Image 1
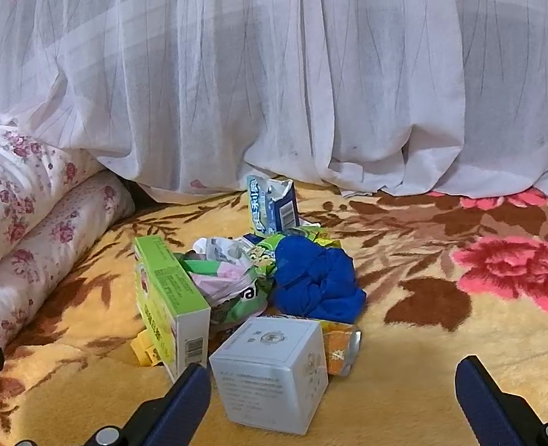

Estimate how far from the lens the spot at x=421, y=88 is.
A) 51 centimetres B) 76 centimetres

A

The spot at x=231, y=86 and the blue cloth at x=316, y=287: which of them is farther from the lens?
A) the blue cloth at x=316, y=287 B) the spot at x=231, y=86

B

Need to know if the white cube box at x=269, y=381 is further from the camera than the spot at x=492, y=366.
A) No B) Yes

A

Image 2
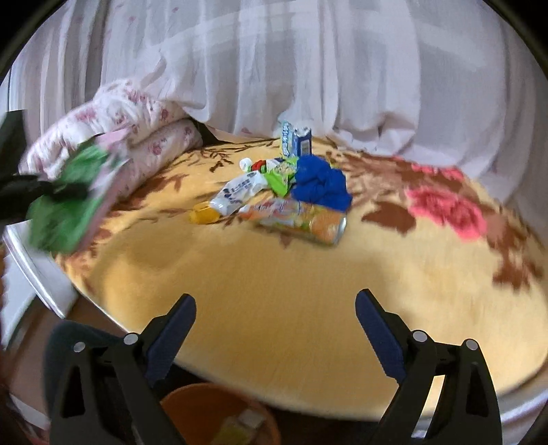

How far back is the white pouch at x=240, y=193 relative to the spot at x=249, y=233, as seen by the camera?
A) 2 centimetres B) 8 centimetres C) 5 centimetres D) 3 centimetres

B

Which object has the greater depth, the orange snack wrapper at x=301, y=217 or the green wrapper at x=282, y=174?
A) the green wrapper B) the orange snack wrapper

A

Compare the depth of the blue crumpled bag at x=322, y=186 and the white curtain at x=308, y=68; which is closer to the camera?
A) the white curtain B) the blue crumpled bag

B

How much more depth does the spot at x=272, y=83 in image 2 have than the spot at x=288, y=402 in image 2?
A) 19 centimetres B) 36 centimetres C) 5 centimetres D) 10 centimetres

B

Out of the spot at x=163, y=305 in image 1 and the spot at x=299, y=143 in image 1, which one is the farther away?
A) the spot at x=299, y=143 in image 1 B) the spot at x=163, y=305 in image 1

A

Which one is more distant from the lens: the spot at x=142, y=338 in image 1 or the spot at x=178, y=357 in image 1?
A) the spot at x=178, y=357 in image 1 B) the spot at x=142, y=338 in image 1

B

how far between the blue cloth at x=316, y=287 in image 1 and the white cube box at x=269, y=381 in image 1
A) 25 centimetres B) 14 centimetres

B

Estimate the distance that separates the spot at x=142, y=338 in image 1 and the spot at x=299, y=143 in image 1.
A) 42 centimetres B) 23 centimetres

A

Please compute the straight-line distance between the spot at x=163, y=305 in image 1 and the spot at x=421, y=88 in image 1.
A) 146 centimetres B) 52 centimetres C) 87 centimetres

B

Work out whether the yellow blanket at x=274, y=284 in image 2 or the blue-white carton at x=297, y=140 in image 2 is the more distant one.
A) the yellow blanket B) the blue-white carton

B

